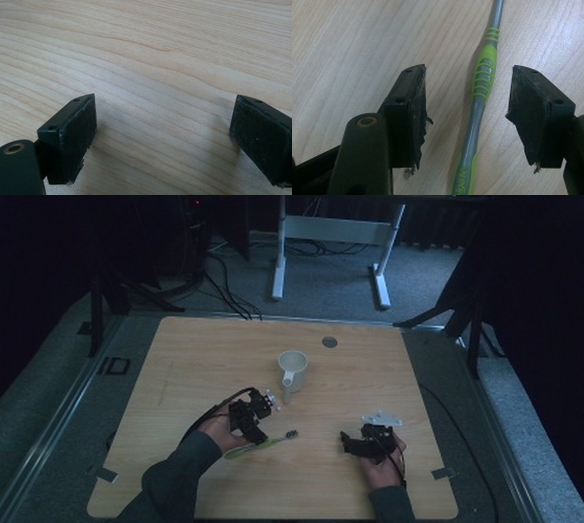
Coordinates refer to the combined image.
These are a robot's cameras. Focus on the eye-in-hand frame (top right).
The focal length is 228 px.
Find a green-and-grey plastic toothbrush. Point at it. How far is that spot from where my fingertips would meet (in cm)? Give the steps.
Where the fingertips would meet: at (467, 91), depth ≈ 11.4 cm
Green-and-grey plastic toothbrush: at (483, 87), depth ≈ 14.7 cm
Forward = object depth − fingertip depth = 14.7 − 11.4 = 3.3 cm
Right of the fingertips ≈ 1.3 cm
Down from the fingertips ≈ -0.1 cm
Straight-line distance = √(forward² + right² + down²) = √(3.3² + 1.3² + (-0.1)²) = 3.5 cm
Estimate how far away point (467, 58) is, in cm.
15.3
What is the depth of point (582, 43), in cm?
15.1
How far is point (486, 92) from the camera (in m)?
0.147
